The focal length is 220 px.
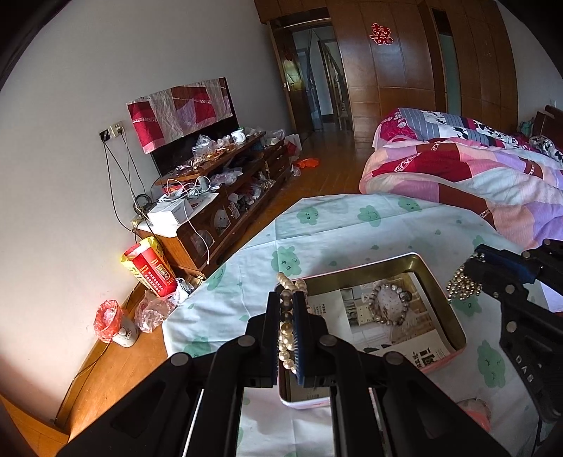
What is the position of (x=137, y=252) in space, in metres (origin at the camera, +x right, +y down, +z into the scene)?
(-0.851, 0.061, 1.050)

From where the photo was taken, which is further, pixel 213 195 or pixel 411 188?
pixel 213 195

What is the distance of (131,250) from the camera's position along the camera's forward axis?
109.7 centimetres

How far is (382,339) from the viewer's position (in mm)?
221

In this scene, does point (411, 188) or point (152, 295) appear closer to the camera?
point (411, 188)

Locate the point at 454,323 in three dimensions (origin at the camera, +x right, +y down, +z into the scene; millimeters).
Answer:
(188, 90, 171)

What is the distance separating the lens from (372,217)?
387 millimetres

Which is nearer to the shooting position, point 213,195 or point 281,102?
point 213,195

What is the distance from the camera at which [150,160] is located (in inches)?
45.72

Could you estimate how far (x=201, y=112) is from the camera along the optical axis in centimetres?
128.9

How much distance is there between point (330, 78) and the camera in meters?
3.492

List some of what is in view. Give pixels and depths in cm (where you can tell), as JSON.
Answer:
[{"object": "grey bead bracelet", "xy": [388, 304]}, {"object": "cluttered wooden cabinet", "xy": [225, 196], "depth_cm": 130.3}, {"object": "patchwork quilt", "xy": [474, 175]}, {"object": "open metal tin", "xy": [432, 298], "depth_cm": 22.5}]

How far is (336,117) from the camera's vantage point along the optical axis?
12.624 ft

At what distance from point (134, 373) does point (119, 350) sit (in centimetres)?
22.7

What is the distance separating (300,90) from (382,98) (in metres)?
1.419

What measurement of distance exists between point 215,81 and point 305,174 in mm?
1259

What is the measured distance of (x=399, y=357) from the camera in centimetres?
6.1

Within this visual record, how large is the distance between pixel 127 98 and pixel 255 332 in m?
1.575
